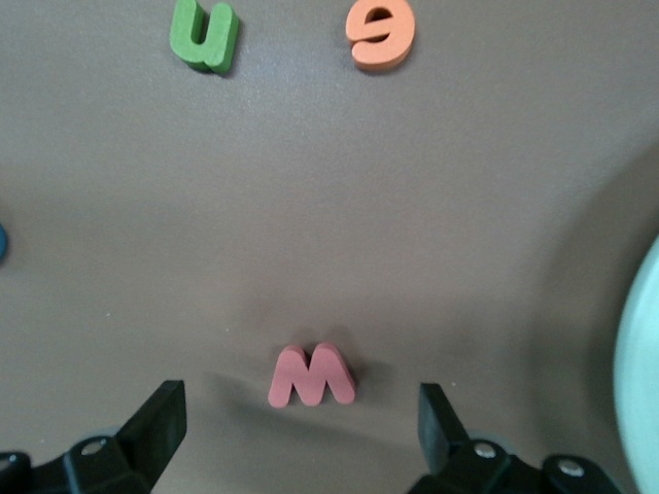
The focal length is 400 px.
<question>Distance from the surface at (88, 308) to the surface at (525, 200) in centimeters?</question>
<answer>19.1</answer>
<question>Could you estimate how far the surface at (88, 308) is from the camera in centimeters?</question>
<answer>17.7</answer>
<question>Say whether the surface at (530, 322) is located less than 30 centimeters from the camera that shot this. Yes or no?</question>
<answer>Yes</answer>
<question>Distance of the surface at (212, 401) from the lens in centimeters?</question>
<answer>17.5</answer>
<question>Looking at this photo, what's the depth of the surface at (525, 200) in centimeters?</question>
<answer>15.5</answer>
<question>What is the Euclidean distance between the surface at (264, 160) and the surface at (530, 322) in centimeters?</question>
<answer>12.6</answer>
